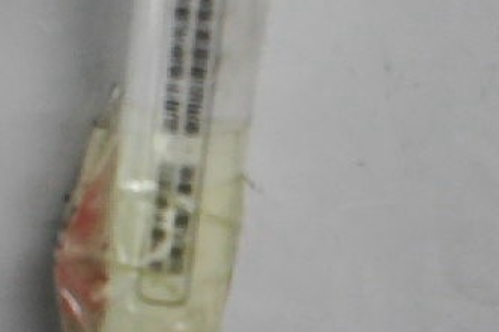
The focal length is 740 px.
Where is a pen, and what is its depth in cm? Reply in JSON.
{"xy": [181, 199], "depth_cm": 8.9}
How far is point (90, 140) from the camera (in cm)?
10.7
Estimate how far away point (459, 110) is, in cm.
11.8
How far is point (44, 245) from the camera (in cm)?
11.7
